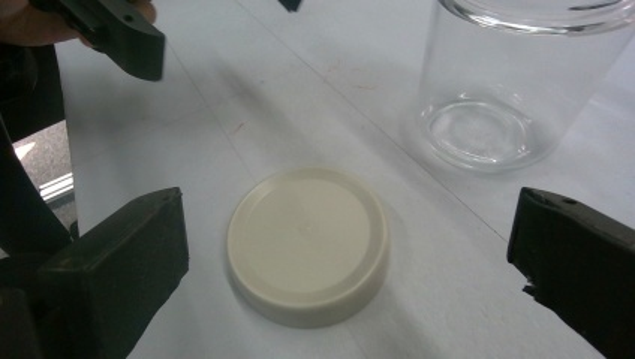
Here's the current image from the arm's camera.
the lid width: 0.076 m.
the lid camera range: 0.157 m.
